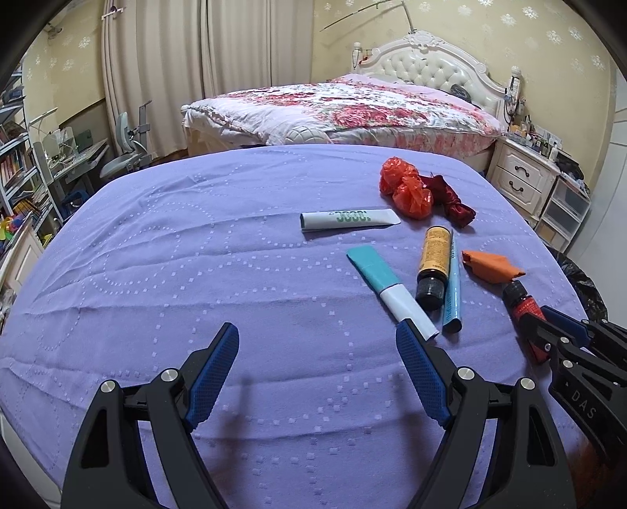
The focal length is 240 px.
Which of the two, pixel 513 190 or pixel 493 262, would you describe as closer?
pixel 493 262

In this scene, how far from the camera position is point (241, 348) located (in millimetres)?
133

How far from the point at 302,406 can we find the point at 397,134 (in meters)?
0.746

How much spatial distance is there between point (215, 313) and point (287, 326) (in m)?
0.050

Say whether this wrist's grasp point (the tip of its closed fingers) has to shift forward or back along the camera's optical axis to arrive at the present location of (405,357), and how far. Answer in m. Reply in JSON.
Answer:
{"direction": "back", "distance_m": 0.029}

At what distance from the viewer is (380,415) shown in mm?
105

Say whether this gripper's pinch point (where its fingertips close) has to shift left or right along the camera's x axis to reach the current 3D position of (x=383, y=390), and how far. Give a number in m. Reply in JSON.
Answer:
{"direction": "right", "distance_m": 0.037}

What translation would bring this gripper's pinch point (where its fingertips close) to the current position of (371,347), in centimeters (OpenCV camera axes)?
(3.3, 1.5, 0.3)

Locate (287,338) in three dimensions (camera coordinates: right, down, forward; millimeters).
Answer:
(-18, 45, 139)

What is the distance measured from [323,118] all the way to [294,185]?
37.4 centimetres

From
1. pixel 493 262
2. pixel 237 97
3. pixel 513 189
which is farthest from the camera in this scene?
pixel 513 189

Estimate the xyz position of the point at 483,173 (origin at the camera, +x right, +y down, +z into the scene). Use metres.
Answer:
(1.226, -0.662, 1.371)

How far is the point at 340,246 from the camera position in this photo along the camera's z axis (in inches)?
7.70

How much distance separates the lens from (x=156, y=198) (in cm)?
26.4

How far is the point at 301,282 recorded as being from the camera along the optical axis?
16.9 centimetres

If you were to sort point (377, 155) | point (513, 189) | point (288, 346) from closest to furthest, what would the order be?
point (288, 346) < point (377, 155) < point (513, 189)

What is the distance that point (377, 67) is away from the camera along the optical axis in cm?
189.2

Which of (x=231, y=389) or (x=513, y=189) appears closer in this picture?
(x=231, y=389)

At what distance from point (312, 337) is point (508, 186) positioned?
1864mm

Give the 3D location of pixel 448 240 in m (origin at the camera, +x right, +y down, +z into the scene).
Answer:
(0.104, -0.018, 0.170)

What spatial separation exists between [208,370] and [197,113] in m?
1.508

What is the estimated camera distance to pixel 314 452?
9.3 cm

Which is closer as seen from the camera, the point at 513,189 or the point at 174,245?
the point at 174,245

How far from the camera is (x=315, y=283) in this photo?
0.168 metres

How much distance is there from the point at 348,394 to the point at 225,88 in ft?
9.442

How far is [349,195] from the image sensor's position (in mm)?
252

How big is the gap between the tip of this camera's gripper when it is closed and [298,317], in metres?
0.021
